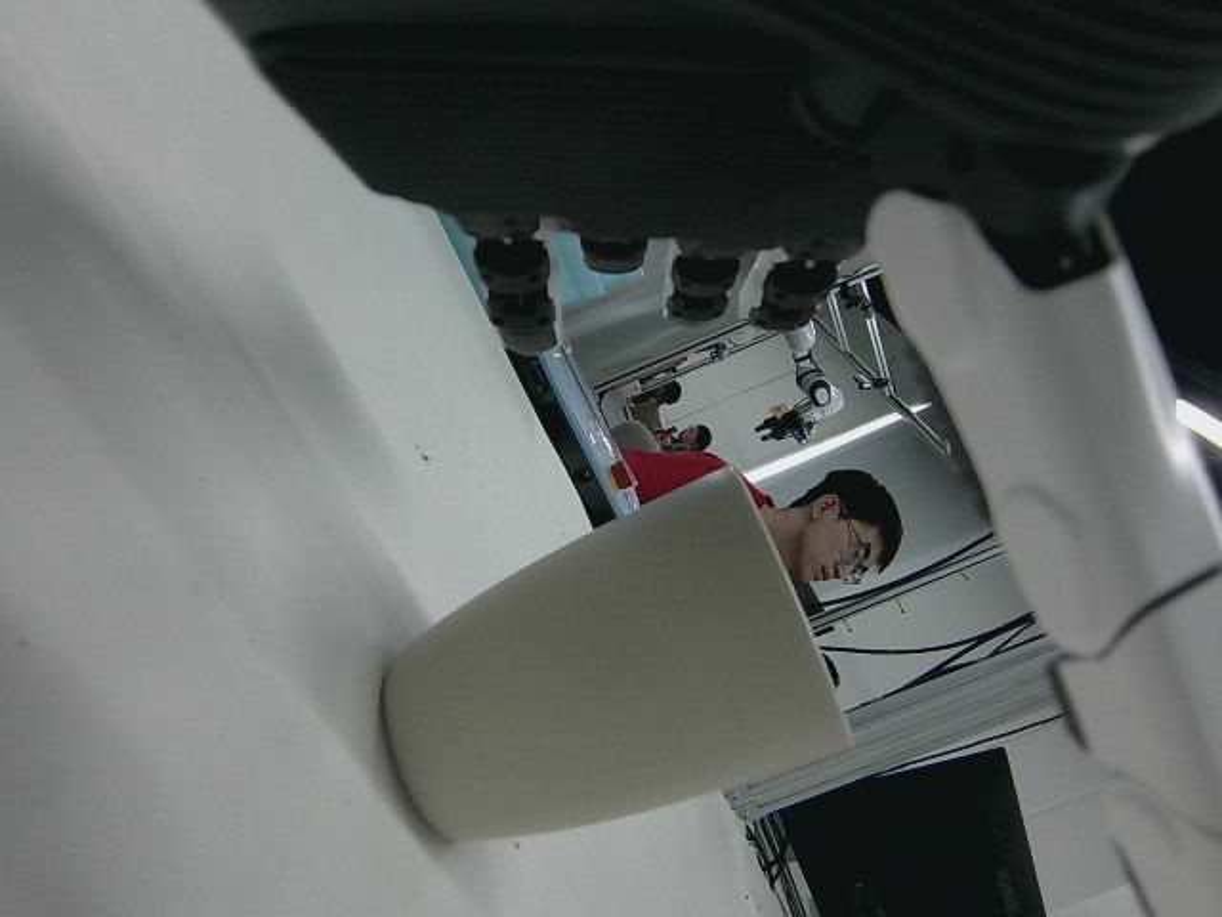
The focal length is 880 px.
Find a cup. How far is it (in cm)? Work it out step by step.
Position in the image: (642, 669)
Edges: (545, 557), (648, 808)
Span in the image = sqrt((648 - 545)^2 + (808 - 557)^2) = 271 px
Real span ≈ 6.5 cm
Distance from the camera = focal length * real span / span in the image = 880 * 6.5 / 271 = 21.1 cm
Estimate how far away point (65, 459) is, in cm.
14.8
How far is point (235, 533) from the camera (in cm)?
19.0
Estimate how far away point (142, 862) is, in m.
0.130
